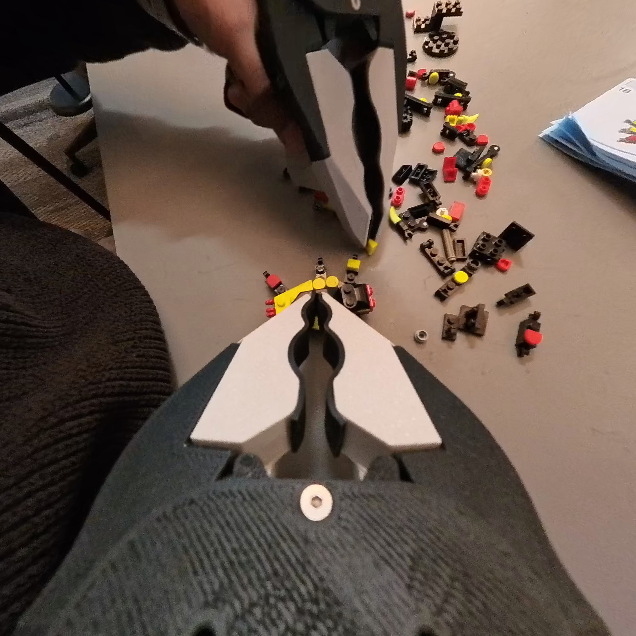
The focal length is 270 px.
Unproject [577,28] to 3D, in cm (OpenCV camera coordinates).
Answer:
(23.8, -26.5, 24.4)

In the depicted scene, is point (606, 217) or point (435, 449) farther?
point (606, 217)

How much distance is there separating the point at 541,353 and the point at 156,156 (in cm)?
32.4

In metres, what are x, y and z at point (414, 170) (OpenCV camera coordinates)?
(0.074, -0.113, 0.204)

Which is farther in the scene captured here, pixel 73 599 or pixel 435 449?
pixel 435 449

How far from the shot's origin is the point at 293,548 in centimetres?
4.4

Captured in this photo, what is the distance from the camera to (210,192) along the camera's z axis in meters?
0.214

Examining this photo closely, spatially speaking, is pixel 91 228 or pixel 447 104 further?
pixel 91 228

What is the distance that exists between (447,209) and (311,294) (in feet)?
0.447

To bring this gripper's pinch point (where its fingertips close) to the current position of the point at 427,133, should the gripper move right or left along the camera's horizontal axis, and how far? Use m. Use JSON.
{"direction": "right", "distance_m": 0.089}

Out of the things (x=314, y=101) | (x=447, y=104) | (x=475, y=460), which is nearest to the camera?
(x=475, y=460)

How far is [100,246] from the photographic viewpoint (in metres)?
0.197

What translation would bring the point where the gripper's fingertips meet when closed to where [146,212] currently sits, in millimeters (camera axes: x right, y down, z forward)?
(-136, -69, 59)

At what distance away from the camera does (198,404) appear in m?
0.073

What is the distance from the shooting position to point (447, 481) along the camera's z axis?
57 millimetres

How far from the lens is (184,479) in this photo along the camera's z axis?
0.057m

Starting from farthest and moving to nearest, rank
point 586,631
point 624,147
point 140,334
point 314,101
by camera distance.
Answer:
point 624,147 > point 140,334 > point 314,101 > point 586,631

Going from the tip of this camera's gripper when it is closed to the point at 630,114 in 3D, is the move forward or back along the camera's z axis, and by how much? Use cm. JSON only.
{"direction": "forward", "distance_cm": 4.2}

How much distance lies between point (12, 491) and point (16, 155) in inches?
74.09

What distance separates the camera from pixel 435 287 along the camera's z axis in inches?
7.01

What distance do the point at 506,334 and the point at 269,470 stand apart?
0.530 ft

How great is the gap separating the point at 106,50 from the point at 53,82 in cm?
192.5

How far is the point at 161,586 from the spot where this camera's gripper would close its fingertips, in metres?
0.127

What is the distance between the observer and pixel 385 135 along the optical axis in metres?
0.156

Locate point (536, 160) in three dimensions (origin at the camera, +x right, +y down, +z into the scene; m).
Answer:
(0.167, -0.120, 0.204)

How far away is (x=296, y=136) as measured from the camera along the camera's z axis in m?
0.155

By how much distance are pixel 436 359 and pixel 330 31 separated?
0.569ft
